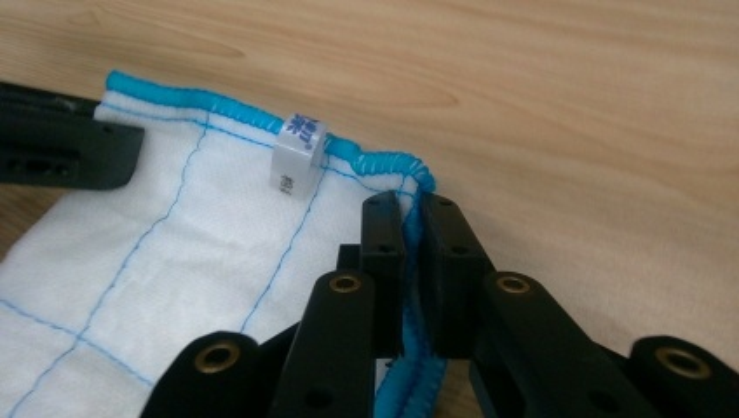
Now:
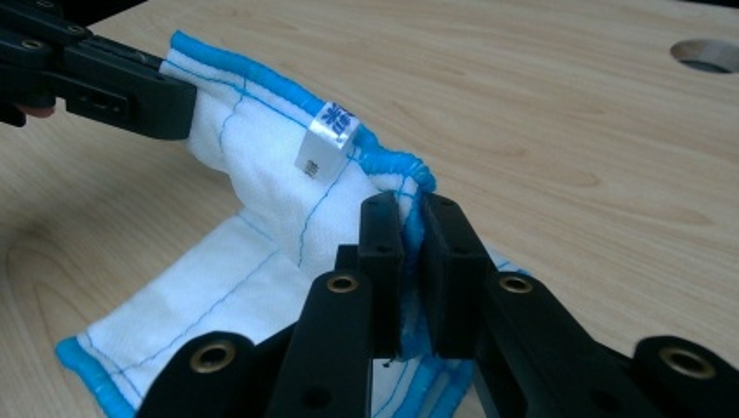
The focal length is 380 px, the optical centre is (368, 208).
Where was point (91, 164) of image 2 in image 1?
out of view
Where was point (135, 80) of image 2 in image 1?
moved
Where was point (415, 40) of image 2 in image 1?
out of view
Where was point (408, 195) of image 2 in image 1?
moved
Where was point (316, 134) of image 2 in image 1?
moved
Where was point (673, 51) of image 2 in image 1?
out of view
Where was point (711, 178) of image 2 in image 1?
[629, 227]
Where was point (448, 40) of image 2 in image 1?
out of view
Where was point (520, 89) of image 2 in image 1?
[328, 73]
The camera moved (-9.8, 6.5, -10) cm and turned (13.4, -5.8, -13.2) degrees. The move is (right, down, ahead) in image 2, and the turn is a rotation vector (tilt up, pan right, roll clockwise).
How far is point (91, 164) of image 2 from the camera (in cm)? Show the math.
In image 1: out of view, so can't triangulate
Estimated depth ≈ 25.9 cm
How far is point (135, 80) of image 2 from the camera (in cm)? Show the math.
In image 1: it moved, so can't triangulate
Estimated depth ≈ 13.0 cm
